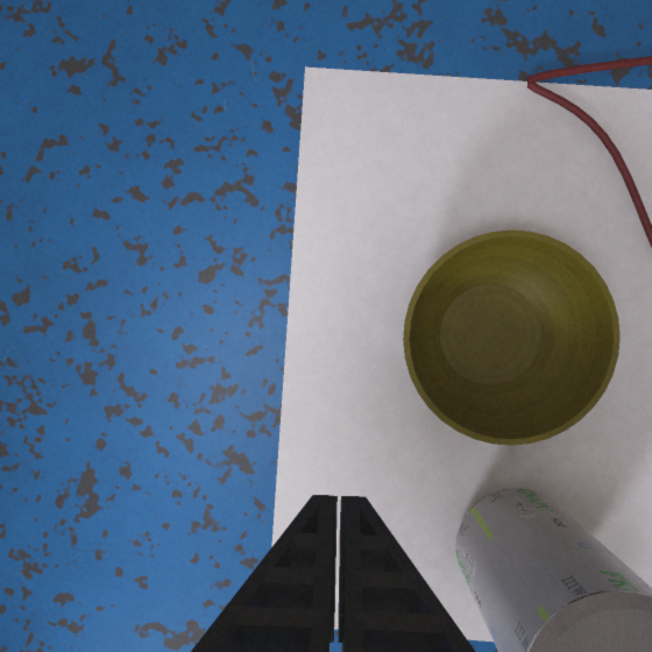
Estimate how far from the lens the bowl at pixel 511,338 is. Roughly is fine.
roughly 312 mm
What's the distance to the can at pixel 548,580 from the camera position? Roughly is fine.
roughly 219 mm
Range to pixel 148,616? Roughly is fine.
roughly 325 mm
